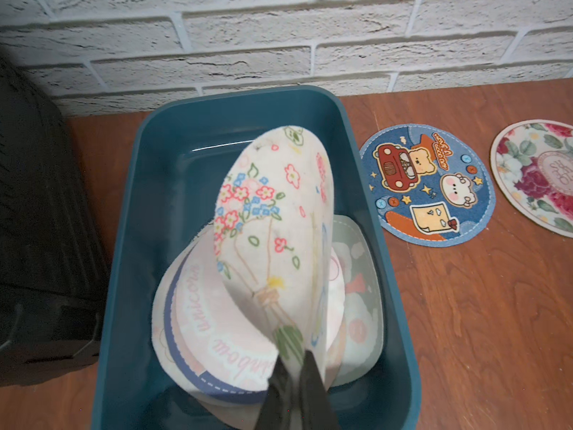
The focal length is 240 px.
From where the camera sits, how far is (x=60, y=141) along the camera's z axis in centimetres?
33.0

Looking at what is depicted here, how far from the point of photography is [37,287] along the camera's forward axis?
0.18 metres

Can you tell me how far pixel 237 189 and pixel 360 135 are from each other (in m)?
0.30

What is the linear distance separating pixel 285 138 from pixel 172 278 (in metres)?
0.20

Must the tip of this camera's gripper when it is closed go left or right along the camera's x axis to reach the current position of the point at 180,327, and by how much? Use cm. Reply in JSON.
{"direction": "left", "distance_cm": 10.9}

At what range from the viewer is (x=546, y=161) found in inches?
12.83

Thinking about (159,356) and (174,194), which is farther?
(174,194)

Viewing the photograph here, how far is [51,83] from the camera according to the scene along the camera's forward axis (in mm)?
374

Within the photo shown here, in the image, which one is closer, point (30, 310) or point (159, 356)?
point (30, 310)

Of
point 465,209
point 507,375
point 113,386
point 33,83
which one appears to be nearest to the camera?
point 113,386

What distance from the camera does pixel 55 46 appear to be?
13.21 inches

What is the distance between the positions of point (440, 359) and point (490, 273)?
0.377ft

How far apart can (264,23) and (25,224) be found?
0.33 m

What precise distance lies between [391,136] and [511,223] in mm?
187

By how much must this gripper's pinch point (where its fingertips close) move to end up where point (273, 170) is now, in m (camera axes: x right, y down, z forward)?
(-0.011, -0.073, 0.030)

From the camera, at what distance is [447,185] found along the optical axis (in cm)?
31.9

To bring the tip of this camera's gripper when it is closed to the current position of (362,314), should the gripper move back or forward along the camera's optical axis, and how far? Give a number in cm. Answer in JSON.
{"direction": "forward", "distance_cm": 13.9}

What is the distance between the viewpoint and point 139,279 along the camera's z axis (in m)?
0.25

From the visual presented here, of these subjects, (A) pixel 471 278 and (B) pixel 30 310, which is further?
(A) pixel 471 278

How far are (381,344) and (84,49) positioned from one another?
49.9cm

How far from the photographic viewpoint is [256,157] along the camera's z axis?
0.12 meters

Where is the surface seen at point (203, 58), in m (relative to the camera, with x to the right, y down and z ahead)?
(-0.120, -0.212, 0.358)

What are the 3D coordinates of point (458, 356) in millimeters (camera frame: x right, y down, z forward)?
(182, 140, 243)

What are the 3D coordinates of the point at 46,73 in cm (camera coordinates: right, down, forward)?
(-34.3, -18.9, 36.4)

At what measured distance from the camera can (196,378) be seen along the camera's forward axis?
9.03 inches

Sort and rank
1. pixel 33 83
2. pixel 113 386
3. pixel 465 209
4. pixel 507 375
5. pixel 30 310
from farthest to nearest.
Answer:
pixel 33 83 → pixel 465 209 → pixel 507 375 → pixel 113 386 → pixel 30 310

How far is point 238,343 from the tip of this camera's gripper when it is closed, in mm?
159
